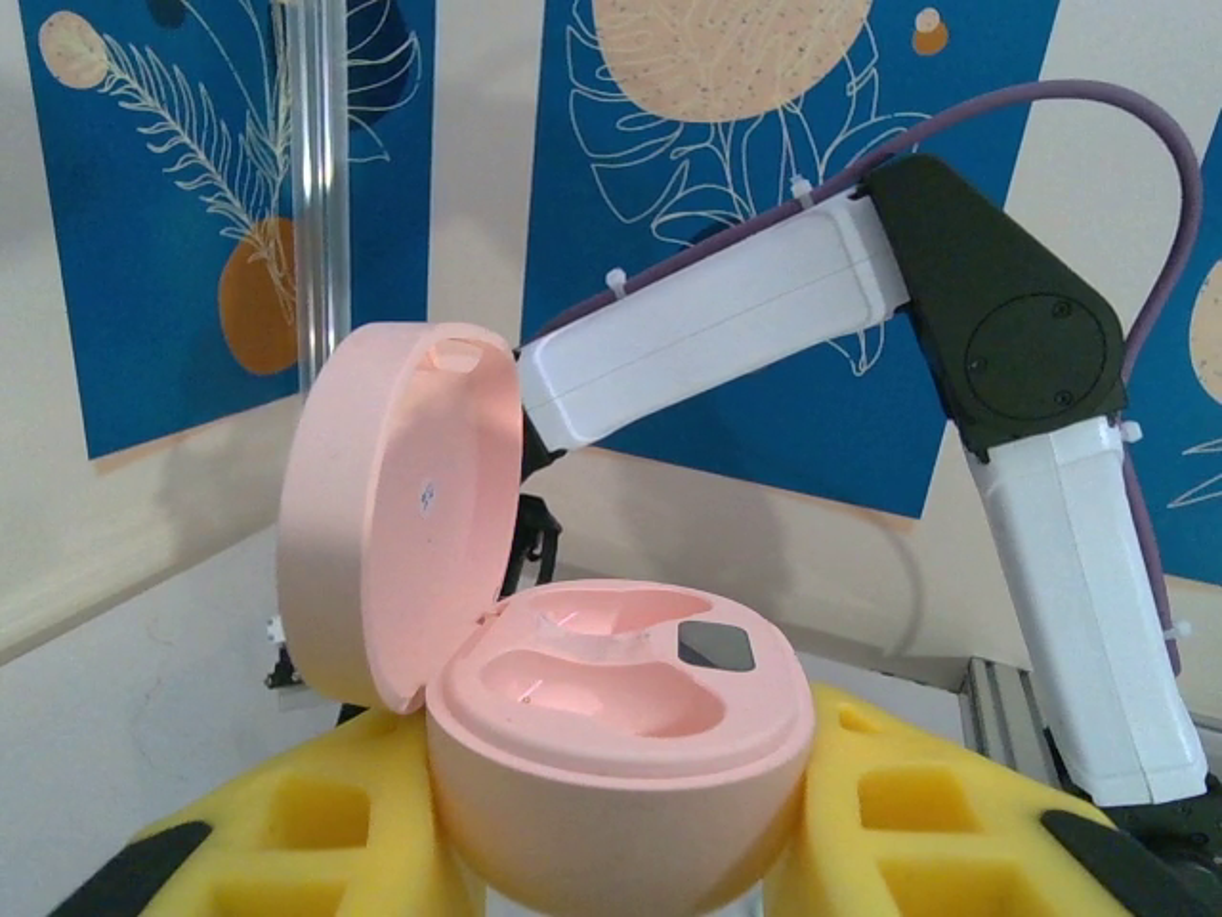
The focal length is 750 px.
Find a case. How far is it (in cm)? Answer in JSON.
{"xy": [611, 767], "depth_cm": 6.0}
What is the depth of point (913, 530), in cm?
70.0
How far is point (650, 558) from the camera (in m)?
0.802
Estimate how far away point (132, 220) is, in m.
0.616
